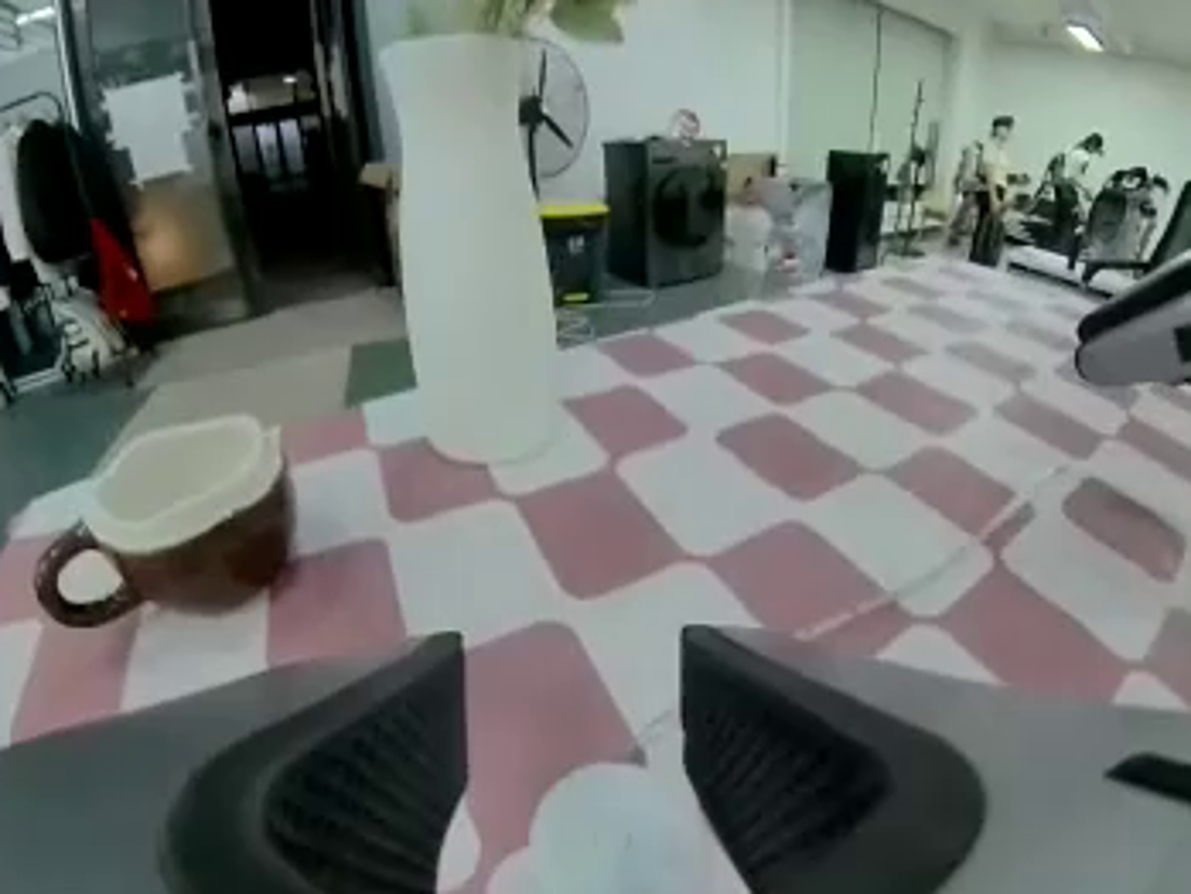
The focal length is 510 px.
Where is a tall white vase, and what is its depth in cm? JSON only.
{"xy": [472, 247], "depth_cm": 26.2}
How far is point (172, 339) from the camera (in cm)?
264.3
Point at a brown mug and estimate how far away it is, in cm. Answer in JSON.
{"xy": [192, 513], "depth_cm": 18.6}
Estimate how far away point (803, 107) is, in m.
3.98
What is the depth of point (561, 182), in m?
3.08
